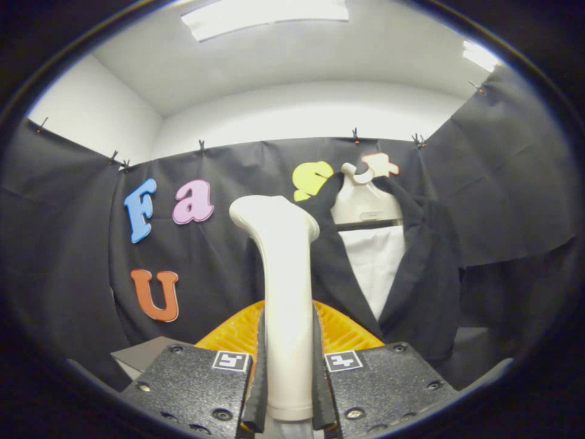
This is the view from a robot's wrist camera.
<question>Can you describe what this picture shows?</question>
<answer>A wide-angle view of a gripper holding a smooth off-white object, with colorful letters and a dark jacket over a white garment against black curtains.</answer>
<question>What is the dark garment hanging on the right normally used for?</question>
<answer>Wearing over other clothes.</answer>
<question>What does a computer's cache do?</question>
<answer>It keeps frequently used data close at hand so it can be accessed faster.</answer>
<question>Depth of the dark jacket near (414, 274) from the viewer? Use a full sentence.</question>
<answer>From the viewpoint of this photo, the dark jacket near (414, 274) is 256 millimeters away.</answer>
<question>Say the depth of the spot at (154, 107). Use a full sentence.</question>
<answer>Looking through the camera, the spot at (154, 107) is about 1156 millimeters away.</answer>
